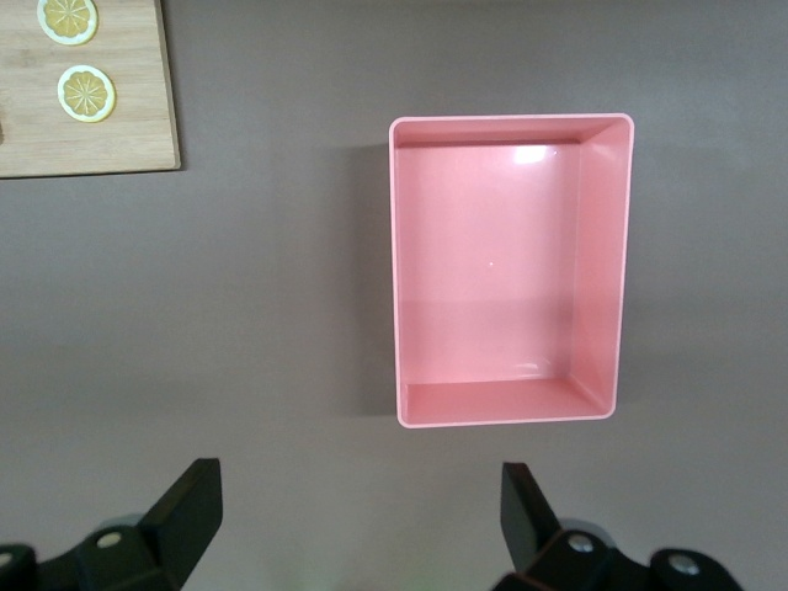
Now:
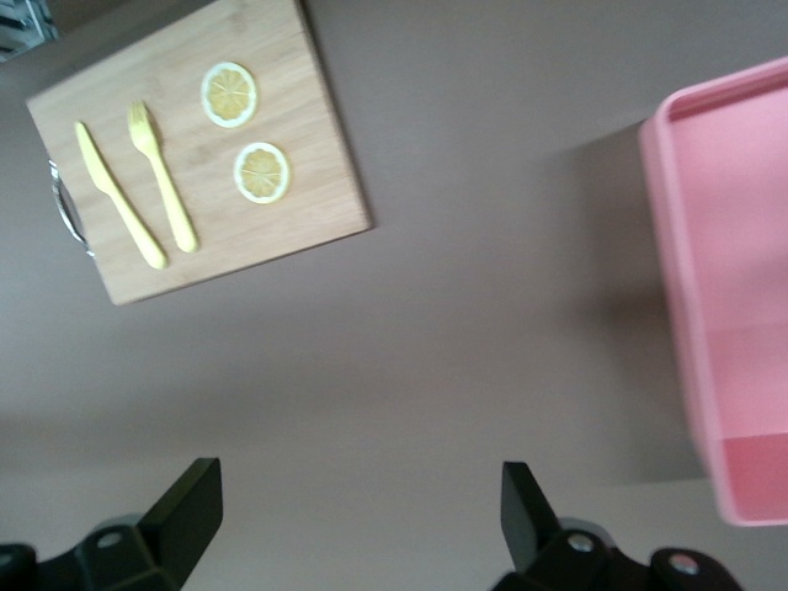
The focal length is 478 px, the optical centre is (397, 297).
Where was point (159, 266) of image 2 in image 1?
out of view
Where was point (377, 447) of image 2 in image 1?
[148, 366]
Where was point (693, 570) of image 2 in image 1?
on the gripper
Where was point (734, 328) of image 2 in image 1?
[436, 302]
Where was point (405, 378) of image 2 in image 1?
[186, 305]
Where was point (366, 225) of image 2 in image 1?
[176, 165]
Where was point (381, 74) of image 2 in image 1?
[214, 46]
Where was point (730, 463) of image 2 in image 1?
[417, 396]
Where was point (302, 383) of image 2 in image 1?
[85, 296]
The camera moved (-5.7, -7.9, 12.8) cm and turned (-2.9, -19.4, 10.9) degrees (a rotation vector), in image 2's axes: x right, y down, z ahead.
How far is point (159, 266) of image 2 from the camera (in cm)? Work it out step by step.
Same point in image 1: out of view, so can't triangulate
Depth by eye ≈ 52.4 cm
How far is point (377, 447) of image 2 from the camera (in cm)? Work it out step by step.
Same point in image 1: (148, 366)
Lens distortion: small
With the camera's turn undone = (148, 366) rotated by (2.9, 19.4, -10.9) degrees = (342, 362)
Parallax in y = 362 - 447 = -85 px
Pixels from centre = 362 - 297 = 65 px
Depth = (focal length · move down - pixels from centre · move ahead) / parallax = (478 · (-7.9) - 65 · 12.8) / (-85) = (-3776.2 - 832) / (-85) = -4608.2 / (-85) = 54.2 cm
